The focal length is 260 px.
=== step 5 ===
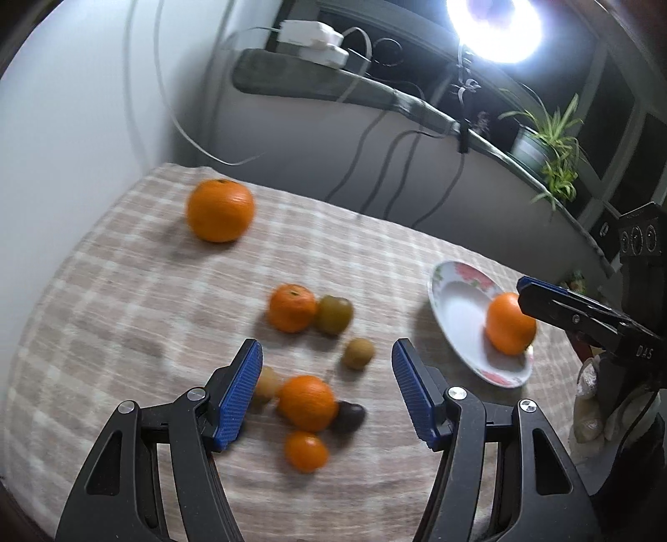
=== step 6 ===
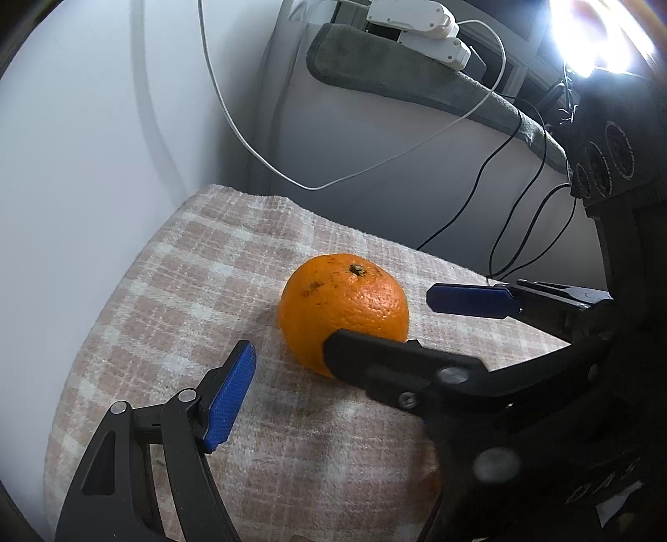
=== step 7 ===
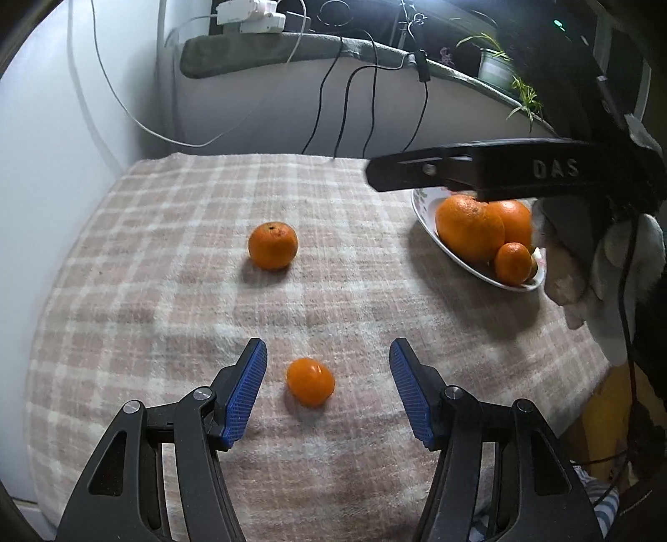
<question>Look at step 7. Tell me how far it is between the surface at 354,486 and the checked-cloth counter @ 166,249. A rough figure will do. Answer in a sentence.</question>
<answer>A string stretched from the surface at 354,486 to the checked-cloth counter @ 166,249 would measure 23 centimetres.</answer>
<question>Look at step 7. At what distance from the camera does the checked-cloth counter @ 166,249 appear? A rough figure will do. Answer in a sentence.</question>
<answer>The depth of the checked-cloth counter @ 166,249 is 20 centimetres.</answer>
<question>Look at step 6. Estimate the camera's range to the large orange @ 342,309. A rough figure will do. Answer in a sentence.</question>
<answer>The large orange @ 342,309 has a depth from the camera of 11 centimetres.</answer>
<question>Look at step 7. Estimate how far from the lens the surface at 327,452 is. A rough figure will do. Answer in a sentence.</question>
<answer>The surface at 327,452 lies at roughly 12 centimetres from the camera.</answer>
